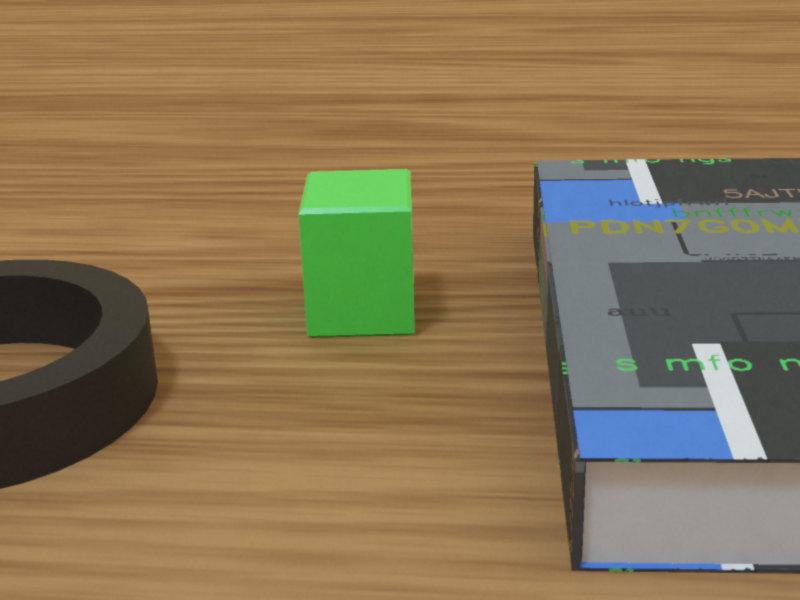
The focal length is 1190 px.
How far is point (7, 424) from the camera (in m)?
0.302
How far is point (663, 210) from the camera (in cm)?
39.3
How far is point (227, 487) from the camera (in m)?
0.306
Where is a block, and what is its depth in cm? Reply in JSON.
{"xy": [357, 253], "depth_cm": 36.9}
